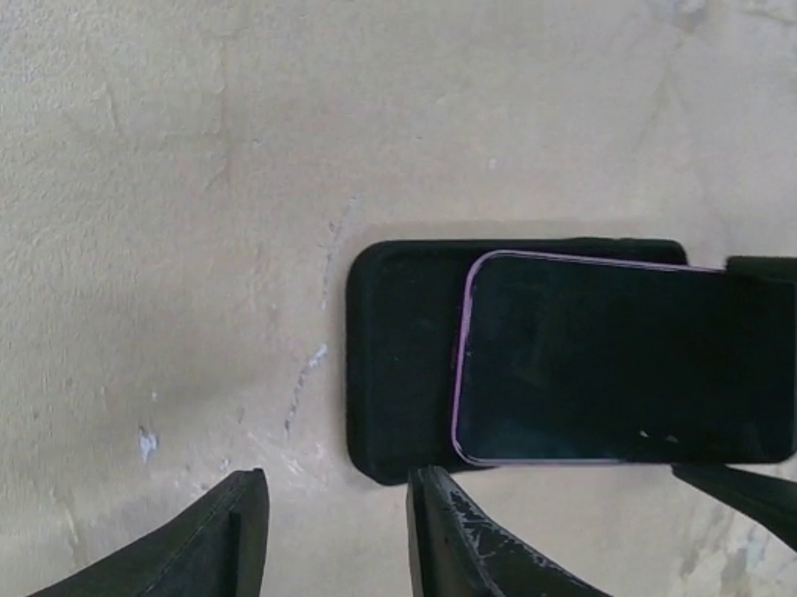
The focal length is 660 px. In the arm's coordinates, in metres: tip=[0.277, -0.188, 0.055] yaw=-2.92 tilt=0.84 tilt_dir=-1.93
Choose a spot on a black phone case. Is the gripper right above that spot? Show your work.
Black phone case: pixel (406, 280)
Going straight down, the gripper lands at: (259, 436)
Gap right in the picture ≈ 0.044 m
Gap up in the picture ≈ 0.043 m
Picture right, in the arm's axes = (cos(yaw), sin(yaw)) = (cos(-2.92), sin(-2.92)) = (-0.976, -0.220)
Picture up, in the arm's axes = (-sin(yaw), cos(yaw)) = (0.220, -0.976)
Move = gap right * picture right + gap up * picture up = 0.044 * (-0.976, -0.220) + 0.043 * (0.220, -0.976) = (-0.033, -0.052) m
New position = tip + move = (0.277, -0.188) + (-0.033, -0.052) = (0.244, -0.240) m
Distance to move = sqrt((-0.033)^2 + (-0.052)^2) = 0.062 m
Lined up (within 0.02 m)? 0.062 >= 0.02, so no
